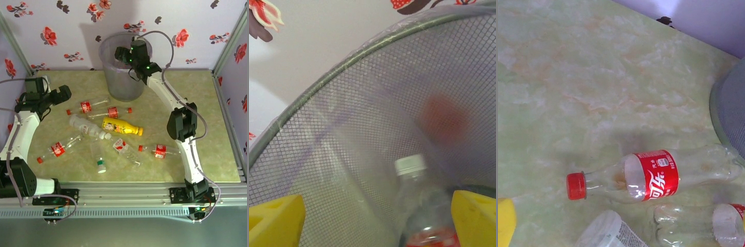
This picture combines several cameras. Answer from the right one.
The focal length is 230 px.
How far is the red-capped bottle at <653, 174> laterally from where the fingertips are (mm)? 27 to the right
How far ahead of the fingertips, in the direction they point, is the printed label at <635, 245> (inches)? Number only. 3.1
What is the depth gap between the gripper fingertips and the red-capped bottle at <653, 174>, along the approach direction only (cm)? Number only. 13.9
